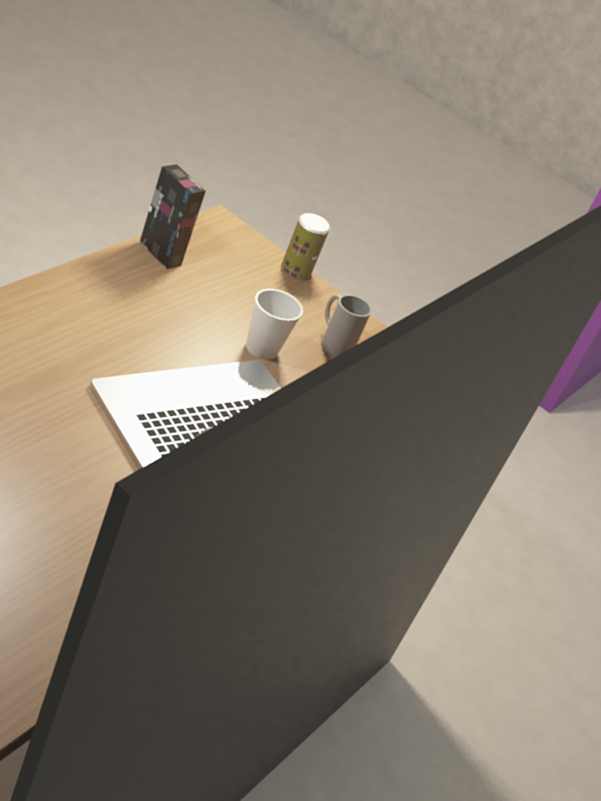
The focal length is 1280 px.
I wonder if the box seen at (172, 216) is further away from the camera than the spot at (174, 438).
Answer:
yes
How far away does the can seen at (305, 246) sit from the point where this was shot? Give it in m. Digits only.
Answer:
2.56
In the actual world, the box seen at (172, 216) is how far from the mug seen at (344, 323)? Give it in m. Digits only.
Answer:
0.39
Please tell me the depth of the spot at (55, 752) as seen from the camera. Give it in m. Digits only.
Answer:
1.44
Pick the nearer of the spot at (473, 371) and the cup seen at (271, 322).
Answer:
spot at (473, 371)
